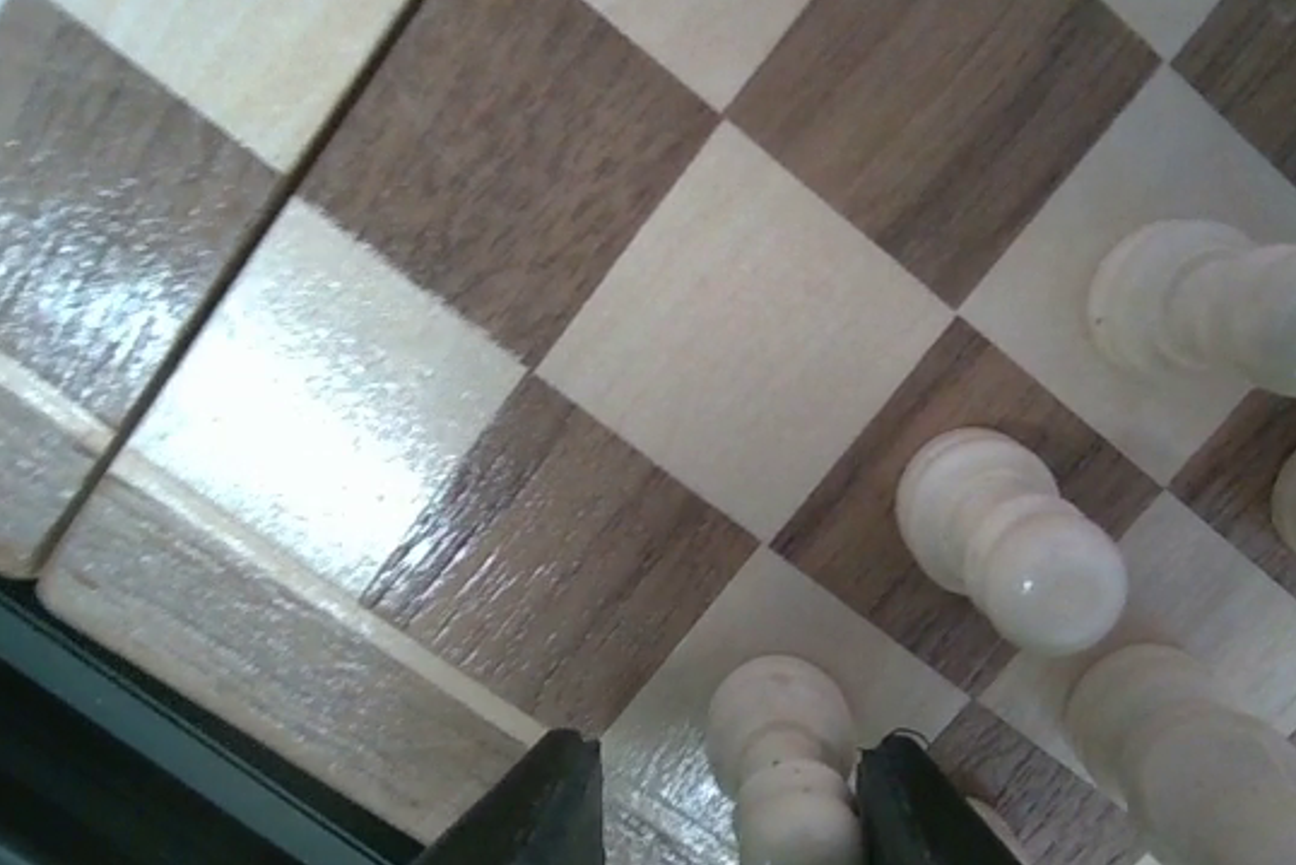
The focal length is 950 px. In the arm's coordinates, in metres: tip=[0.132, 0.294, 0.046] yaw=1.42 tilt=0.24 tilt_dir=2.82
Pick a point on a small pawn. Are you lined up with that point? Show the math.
Small pawn: pixel (1292, 321)
Going straight down, the gripper lands at: (739, 788)
Gap right in the picture ≈ 0.040 m
Gap up in the picture ≈ 0.048 m
Picture right, in the arm's axes = (cos(yaw), sin(yaw)) = (cos(1.42), sin(1.42)) = (0.150, 0.989)
Picture up, in the arm's axes = (-sin(yaw), cos(yaw)) = (-0.989, 0.150)
Move = gap right × picture right + gap up × picture up = 0.040 × (0.150, 0.989) + 0.048 × (-0.989, 0.150) = (-0.041, 0.047) m
Goal = tip + move = (0.132, 0.294) + (-0.041, 0.047) = (0.091, 0.341) m
Length of the move = √((-0.041)² + 0.047²) = 0.062 m
Lined up (within 0.02 m)? 0.062 ≥ 0.02, so no
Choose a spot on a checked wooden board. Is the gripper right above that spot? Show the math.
Checked wooden board: pixel (478, 280)
Going straight down, the gripper lands at: (739, 788)
Gap right in the picture ≈ -0.026 m
Gap up in the picture ≈ 0.050 m
Picture right, in the arm's axes = (cos(yaw), sin(yaw)) = (cos(1.42), sin(1.42)) = (0.150, 0.989)
Picture up, in the arm's axes = (-sin(yaw), cos(yaw)) = (-0.989, 0.150)
Move = gap right × picture right + gap up × picture up = -0.026 × (0.150, 0.989) + 0.050 × (-0.989, 0.150) = (-0.053, -0.018) m
Goal = tip + move = (0.132, 0.294) + (-0.053, -0.018) = (0.079, 0.276) m
Length of the move = √((-0.053)² + (-0.018)²) = 0.056 m
Lined up (within 0.02 m)? 0.056 ≥ 0.02, so no
